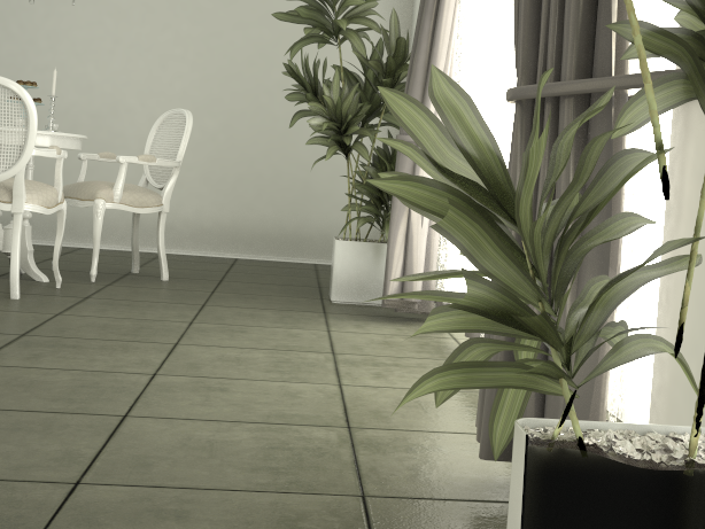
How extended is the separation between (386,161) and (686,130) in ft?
11.4

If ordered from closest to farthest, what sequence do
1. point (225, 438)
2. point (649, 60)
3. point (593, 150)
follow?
point (593, 150) → point (649, 60) → point (225, 438)

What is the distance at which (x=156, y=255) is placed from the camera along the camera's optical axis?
26.0 ft

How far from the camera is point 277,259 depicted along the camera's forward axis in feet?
27.0

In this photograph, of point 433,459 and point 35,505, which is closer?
point 35,505

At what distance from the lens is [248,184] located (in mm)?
8166

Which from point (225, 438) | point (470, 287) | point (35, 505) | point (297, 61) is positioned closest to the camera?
point (470, 287)

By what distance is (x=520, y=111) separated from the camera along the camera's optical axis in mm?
2346

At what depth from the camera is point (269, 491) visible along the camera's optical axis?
2292 mm

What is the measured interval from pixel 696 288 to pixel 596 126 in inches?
16.7

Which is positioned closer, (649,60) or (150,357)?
(649,60)

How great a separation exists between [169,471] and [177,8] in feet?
20.4

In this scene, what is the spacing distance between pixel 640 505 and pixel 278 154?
6.77m

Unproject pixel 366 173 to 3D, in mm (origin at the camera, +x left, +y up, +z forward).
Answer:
(-82, 518, 5769)

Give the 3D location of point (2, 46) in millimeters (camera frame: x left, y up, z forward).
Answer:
(2730, 1708, 7968)

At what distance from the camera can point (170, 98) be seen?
8.08 metres

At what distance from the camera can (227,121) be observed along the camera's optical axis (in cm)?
812

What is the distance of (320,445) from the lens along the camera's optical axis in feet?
8.86

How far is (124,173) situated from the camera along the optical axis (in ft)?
19.5

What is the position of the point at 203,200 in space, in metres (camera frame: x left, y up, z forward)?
(1.19, 0.52, 8.16)

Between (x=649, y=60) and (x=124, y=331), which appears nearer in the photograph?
(x=649, y=60)

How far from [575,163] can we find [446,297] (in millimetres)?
834

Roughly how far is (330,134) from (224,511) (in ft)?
12.1
